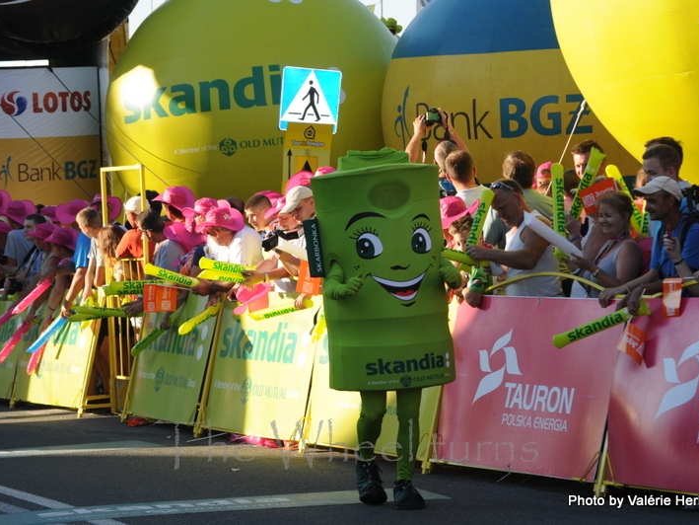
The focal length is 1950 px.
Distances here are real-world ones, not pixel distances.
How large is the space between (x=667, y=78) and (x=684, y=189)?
4809 millimetres

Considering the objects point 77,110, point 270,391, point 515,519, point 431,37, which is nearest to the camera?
point 515,519

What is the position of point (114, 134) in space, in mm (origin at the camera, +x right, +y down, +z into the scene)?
(-3794, -2065, 31557)

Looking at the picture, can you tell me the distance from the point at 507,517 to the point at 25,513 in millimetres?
2673

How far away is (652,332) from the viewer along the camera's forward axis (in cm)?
1143

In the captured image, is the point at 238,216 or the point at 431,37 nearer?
the point at 238,216

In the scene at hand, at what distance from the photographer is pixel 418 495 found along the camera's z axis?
10.9 meters

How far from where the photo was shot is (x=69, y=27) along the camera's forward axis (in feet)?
99.5

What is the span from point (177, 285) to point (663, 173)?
5860 millimetres

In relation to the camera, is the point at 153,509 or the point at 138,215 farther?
the point at 138,215

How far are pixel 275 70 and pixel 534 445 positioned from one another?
17.5m

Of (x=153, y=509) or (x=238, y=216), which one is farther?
(x=238, y=216)

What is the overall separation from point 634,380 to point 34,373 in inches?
430

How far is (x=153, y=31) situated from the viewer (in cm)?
3080

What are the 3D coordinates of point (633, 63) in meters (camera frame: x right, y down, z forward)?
(2.43, -1.70, 16.69)

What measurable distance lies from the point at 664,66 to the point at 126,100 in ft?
51.9

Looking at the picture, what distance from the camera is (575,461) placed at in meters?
11.7

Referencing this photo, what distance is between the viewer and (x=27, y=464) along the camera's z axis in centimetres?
1397

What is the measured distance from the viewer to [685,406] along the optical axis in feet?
35.9

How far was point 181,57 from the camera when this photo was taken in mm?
29501

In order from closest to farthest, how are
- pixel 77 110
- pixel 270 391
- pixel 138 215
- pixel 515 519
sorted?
1. pixel 515 519
2. pixel 270 391
3. pixel 138 215
4. pixel 77 110

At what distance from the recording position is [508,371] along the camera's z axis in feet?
41.5

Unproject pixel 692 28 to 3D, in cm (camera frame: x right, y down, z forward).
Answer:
(275, -188, 1566)
